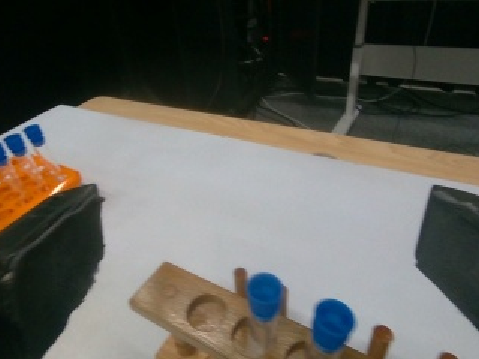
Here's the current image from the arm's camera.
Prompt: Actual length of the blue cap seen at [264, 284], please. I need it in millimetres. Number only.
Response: 21

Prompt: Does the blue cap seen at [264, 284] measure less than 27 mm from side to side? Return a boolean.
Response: True

